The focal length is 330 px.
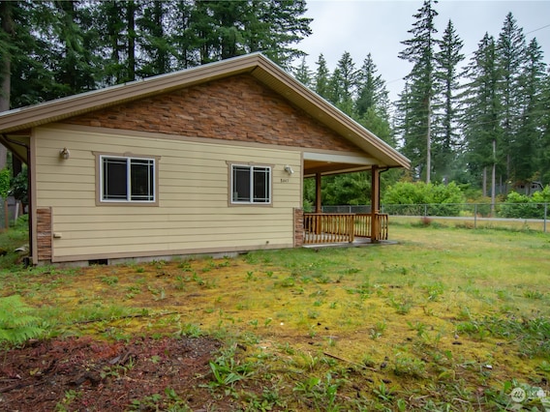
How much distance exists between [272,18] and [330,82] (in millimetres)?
10510

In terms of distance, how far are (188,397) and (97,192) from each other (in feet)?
18.8

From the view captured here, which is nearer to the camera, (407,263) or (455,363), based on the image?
(455,363)

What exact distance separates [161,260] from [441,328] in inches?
228

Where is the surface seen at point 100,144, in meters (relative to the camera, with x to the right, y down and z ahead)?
(-3.57, -1.26, 6.76)

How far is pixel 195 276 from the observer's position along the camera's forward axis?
5886 mm

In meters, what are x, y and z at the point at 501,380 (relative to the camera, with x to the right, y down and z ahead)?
(1.67, 1.29, 2.46)

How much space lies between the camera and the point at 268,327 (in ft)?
11.3

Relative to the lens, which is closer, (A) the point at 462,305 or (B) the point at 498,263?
(A) the point at 462,305

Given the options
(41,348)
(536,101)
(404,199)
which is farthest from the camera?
(536,101)

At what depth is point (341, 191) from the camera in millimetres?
22700

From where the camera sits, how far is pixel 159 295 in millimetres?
4682

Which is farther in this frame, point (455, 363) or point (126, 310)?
point (126, 310)

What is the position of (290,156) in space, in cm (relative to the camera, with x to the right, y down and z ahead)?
(40, -134, 892)

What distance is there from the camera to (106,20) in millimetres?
17602

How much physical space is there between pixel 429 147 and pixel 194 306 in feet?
100

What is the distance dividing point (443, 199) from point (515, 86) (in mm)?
20036

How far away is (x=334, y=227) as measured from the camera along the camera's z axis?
10496 mm

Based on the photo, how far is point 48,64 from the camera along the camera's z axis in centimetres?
1707

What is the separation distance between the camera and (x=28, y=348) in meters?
2.61

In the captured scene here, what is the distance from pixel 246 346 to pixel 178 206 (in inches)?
207

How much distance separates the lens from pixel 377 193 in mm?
10308

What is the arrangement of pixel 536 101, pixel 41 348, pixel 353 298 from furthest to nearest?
pixel 536 101, pixel 353 298, pixel 41 348
